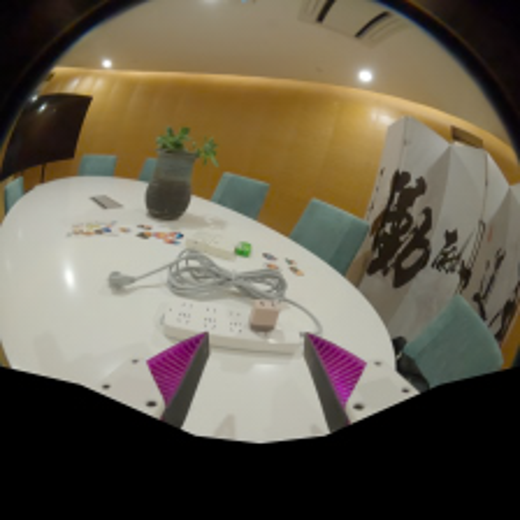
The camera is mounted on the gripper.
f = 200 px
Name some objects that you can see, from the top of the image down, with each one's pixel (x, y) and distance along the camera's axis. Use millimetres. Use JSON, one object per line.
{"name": "green plant", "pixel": [168, 142], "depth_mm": 603}
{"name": "teal chair", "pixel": [147, 170], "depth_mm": 1696}
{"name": "dark vase", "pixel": [168, 191], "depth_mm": 686}
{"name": "teal chair", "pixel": [244, 196], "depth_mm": 1629}
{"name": "teal chair", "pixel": [335, 235], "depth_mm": 1174}
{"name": "white power strip", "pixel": [205, 242], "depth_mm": 599}
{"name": "small green object", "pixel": [242, 247], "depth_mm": 669}
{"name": "beige plug adapter", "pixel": [265, 312], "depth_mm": 308}
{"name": "white power strip", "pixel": [224, 321], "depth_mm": 319}

